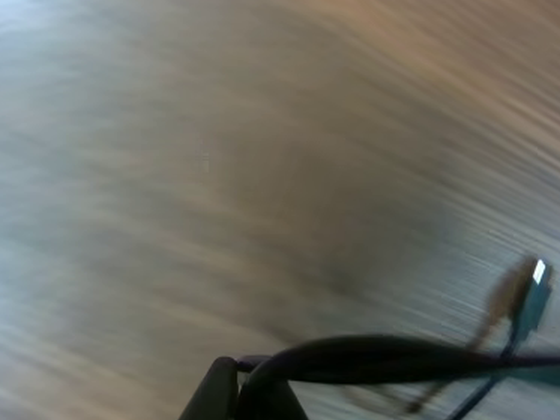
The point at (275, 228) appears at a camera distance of 0.150 m.
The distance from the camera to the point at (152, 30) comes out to 0.132 m.
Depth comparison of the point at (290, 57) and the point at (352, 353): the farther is the point at (352, 353).
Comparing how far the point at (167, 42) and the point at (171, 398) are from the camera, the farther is the point at (171, 398).
